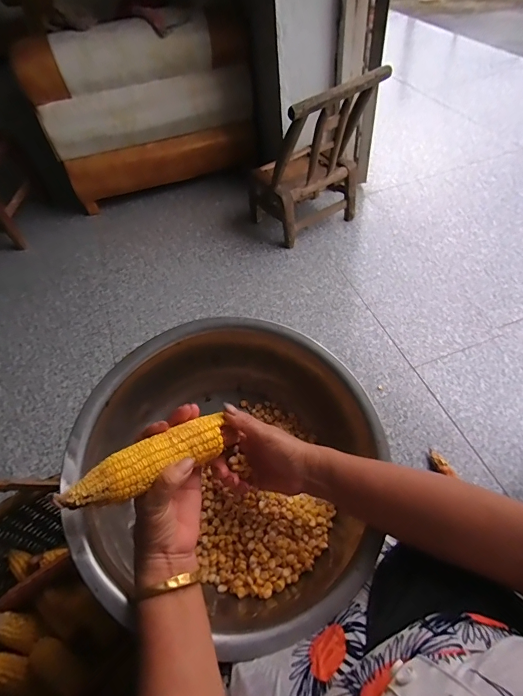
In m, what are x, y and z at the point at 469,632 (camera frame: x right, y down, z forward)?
(0.155, 0.213, 0.281)

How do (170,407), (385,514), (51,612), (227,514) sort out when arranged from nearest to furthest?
(385,514), (227,514), (170,407), (51,612)

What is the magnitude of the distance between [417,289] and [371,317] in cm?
17.9

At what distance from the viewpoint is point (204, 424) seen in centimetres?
38.2

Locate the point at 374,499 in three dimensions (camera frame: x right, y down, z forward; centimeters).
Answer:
(11.1, 14.8, 36.8)

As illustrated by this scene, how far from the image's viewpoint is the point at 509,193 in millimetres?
1350

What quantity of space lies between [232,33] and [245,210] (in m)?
0.570

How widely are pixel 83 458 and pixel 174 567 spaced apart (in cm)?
14.6

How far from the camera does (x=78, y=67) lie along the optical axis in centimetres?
117.0

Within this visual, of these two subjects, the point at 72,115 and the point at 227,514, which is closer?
the point at 227,514

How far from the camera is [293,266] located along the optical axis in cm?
126.4

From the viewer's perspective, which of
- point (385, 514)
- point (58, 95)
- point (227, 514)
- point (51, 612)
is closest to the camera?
point (385, 514)

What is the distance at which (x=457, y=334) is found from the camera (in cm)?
104.9

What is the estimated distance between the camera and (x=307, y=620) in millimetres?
353

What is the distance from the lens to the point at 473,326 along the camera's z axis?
41.67 inches

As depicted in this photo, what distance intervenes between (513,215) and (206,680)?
5.025 feet

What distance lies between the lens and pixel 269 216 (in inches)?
54.26

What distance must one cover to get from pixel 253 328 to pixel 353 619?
1.038 ft

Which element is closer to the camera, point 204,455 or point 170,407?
point 204,455

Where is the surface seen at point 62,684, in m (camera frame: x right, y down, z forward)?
(-0.282, 0.479, 0.535)

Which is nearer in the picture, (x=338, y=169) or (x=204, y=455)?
(x=204, y=455)

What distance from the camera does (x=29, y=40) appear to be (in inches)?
42.95

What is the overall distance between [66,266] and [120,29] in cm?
75.1
